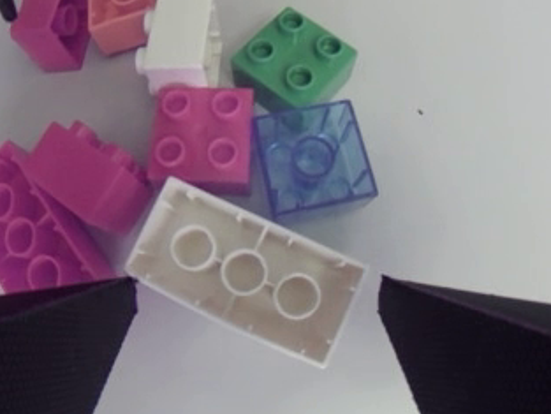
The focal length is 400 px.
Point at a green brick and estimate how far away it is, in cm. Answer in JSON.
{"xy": [298, 55], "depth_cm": 13.0}
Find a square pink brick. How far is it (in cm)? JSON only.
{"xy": [203, 134], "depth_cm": 11.9}
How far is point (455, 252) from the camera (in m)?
0.13
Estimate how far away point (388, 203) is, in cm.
13.5
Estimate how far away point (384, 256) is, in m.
0.13
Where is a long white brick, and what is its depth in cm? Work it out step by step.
Pixel: (243, 273)
Opposite edges: (144, 224), (345, 319)
Size in the image = √((345 − 144)² + (319 − 224)²) = 222 px
Real size ≈ 6.2 cm
Distance = focal length × real size ÷ size in the image = 400 × 6.2 ÷ 222 = 11.2 cm
